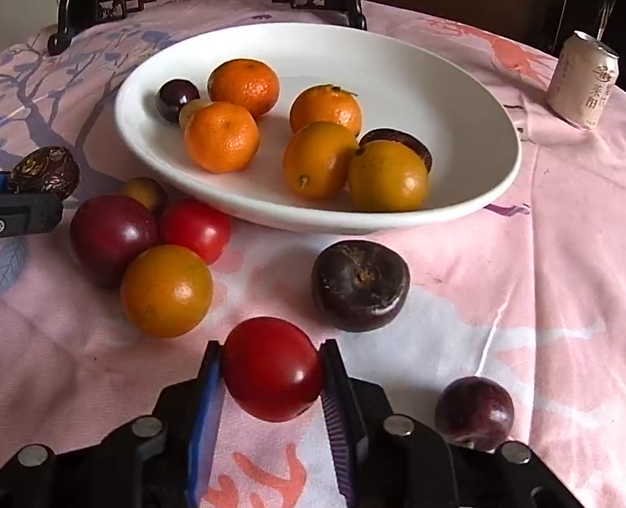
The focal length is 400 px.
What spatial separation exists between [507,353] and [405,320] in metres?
0.05

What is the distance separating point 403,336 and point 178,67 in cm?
24.6

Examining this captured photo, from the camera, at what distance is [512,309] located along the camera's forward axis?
17.3 cm

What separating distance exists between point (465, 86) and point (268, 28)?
0.17 metres

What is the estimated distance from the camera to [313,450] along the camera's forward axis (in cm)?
12.9

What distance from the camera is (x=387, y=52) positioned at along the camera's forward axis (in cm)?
30.7

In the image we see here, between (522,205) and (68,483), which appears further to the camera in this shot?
(522,205)

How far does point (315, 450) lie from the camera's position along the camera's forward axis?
0.13 m

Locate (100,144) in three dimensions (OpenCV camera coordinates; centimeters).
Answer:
(-14.2, -7.4, 23.1)

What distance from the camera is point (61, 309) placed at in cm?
15.3

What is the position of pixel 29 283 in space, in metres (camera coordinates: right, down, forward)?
(-0.140, 0.015, 0.159)

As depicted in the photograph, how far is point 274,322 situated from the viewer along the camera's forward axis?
0.12 metres

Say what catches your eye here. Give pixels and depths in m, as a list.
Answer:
- dark plum (475, 406): 0.119 m
- dark fruit (360, 285): 0.153 m
- red tomato (272, 370): 0.105 m
- drink can (584, 88): 0.292 m

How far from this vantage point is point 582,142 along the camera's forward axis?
11.32 inches

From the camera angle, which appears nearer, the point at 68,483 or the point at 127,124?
the point at 68,483

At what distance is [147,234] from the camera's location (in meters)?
0.15

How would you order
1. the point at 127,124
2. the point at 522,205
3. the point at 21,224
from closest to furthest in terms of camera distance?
the point at 21,224
the point at 127,124
the point at 522,205

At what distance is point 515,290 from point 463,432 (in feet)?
0.30
